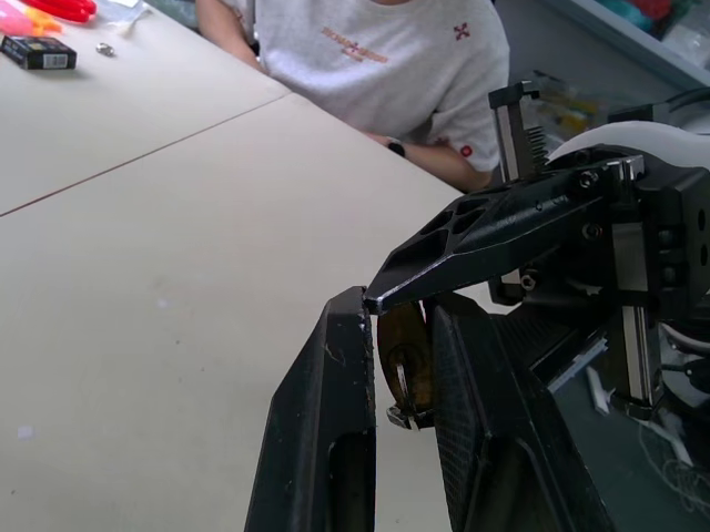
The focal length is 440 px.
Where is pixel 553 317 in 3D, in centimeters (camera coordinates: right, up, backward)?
(5.8, -1.4, -12.7)

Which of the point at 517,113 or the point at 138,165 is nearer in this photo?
the point at 517,113

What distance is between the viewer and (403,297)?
88 mm

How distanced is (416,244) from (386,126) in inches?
27.91

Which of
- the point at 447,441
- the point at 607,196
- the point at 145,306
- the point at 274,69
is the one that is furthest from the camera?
the point at 274,69

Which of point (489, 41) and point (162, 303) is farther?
point (489, 41)

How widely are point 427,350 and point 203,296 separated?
19.7cm

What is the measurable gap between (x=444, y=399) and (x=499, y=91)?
0.358 ft

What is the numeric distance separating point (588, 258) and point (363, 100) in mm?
673

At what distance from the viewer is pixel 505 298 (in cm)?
14.3

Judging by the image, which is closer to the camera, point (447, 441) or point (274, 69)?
point (447, 441)

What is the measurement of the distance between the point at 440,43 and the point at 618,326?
0.714m

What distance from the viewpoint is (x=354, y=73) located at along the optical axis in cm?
71.6

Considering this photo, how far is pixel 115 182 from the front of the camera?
0.304 metres

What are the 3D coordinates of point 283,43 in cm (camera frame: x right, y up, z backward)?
(-11.5, 36.5, -70.1)

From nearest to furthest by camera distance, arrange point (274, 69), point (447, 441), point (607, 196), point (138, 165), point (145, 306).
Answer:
1. point (447, 441)
2. point (607, 196)
3. point (145, 306)
4. point (138, 165)
5. point (274, 69)

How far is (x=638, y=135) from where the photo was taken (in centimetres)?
13.2

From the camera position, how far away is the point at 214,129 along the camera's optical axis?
43.6cm

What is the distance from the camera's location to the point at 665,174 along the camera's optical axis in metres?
0.115

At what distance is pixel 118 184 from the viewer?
303 mm

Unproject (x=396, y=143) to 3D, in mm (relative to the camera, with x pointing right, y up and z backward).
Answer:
(71, 213, -742)

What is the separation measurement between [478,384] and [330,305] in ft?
0.103

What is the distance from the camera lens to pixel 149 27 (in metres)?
0.575
